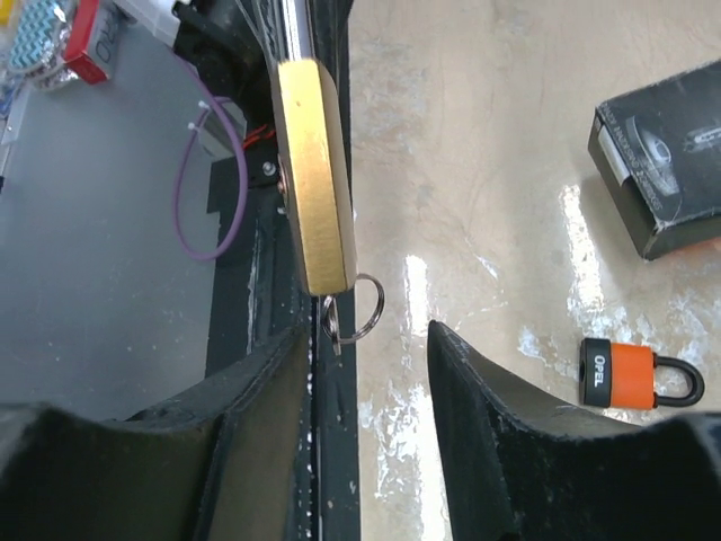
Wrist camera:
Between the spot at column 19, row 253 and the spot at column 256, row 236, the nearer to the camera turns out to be the spot at column 256, row 236.
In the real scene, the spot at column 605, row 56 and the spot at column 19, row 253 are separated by 72.0 centimeters, point to point.
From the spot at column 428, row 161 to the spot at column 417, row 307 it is 14.0 centimeters.
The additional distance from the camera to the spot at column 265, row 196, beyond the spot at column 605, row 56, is 7.8 centimeters.
